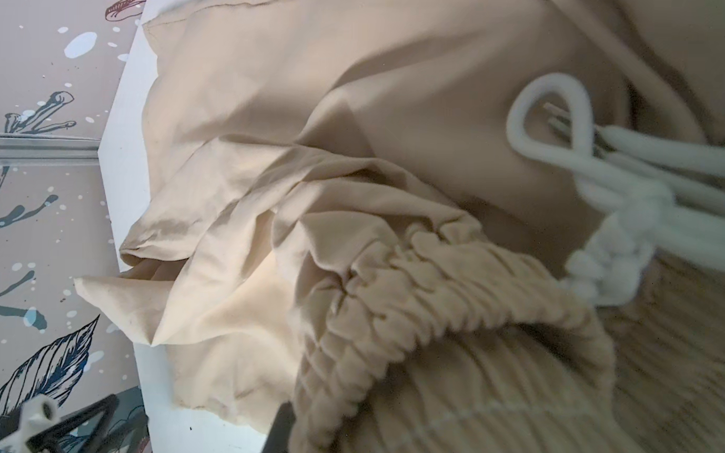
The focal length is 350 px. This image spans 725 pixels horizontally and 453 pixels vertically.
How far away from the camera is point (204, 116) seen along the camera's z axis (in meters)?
0.31

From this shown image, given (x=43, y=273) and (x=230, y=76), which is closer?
(x=230, y=76)

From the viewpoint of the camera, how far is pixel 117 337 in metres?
0.64

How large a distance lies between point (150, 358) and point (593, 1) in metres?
0.64

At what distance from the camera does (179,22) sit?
0.32 metres

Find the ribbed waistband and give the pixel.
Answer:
[442, 343]

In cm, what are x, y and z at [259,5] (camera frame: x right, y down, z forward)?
(-7.3, -14.4, 23.6)

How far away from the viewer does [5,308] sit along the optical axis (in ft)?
1.74

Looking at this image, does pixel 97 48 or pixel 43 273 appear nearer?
pixel 97 48

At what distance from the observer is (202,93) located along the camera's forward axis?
304 millimetres

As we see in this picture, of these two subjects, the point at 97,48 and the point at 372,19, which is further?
the point at 97,48

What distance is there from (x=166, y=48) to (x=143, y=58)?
0.11 meters

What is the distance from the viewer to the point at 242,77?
0.856ft

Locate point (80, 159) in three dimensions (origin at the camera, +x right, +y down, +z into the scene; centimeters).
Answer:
(-58.2, -12.9, 65.5)

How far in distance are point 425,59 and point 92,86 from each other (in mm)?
637

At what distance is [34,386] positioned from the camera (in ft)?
1.75

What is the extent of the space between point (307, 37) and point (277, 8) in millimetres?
42

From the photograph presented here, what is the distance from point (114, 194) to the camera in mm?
585
